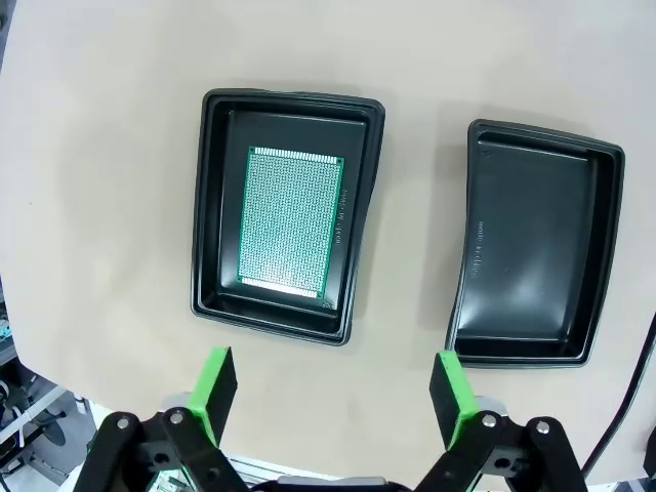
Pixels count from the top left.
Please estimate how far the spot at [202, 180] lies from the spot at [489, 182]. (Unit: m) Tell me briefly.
A string stretched from the spot at [202, 180] to the spot at [489, 182] would measure 0.228 m.

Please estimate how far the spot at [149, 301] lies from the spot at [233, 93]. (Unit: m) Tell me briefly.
A string stretched from the spot at [149, 301] to the spot at [233, 93] would measure 0.225 m.

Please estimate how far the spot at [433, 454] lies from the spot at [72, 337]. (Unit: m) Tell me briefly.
A string stretched from the spot at [433, 454] to the spot at [72, 337] would measure 0.457 m.

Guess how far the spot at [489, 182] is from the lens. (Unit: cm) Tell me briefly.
The spot at [489, 182] appears at a camera distance of 26.8 cm.

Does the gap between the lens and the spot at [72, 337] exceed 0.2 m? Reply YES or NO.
YES

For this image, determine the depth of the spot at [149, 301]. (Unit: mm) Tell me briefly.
The spot at [149, 301] has a depth from the camera of 348 mm.

